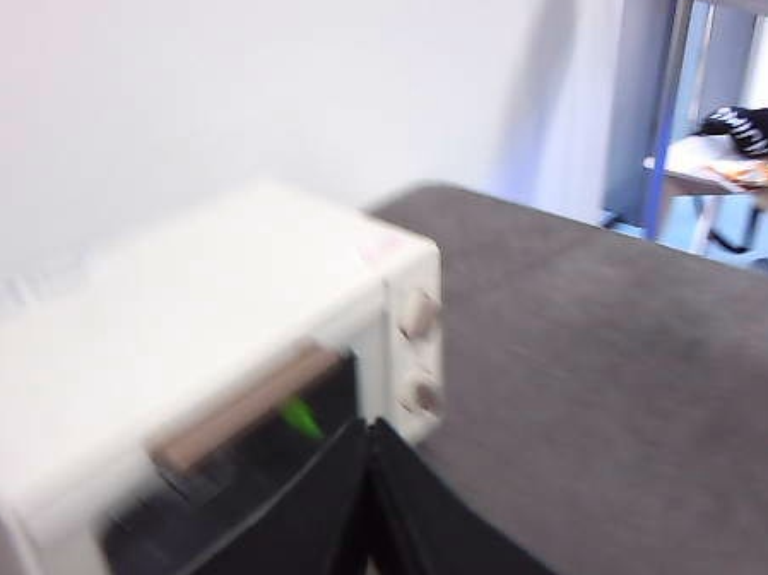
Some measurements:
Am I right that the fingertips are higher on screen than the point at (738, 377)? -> no
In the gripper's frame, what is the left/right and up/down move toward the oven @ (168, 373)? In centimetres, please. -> left: 12.5 / down: 14.8
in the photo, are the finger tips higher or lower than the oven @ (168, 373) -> lower
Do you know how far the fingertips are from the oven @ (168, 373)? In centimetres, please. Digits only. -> 38.2
